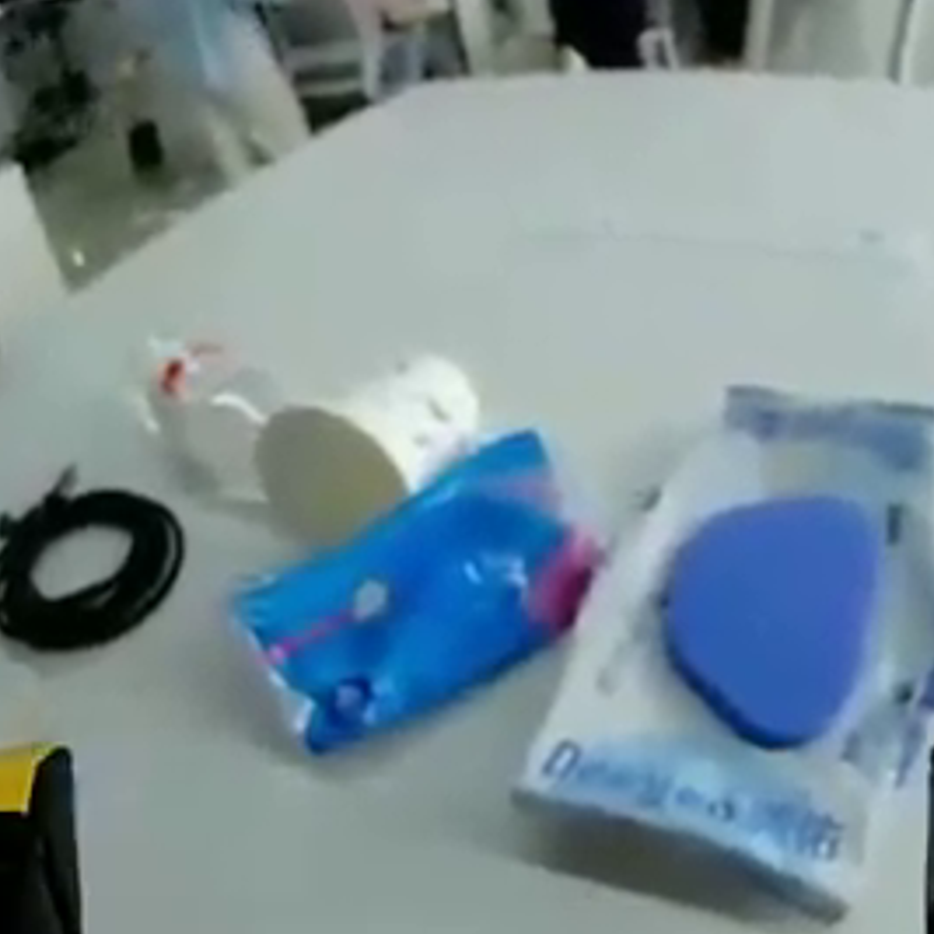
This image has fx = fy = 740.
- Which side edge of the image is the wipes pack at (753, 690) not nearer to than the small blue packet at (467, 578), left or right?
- Left
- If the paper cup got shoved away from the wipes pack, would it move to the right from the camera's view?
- No
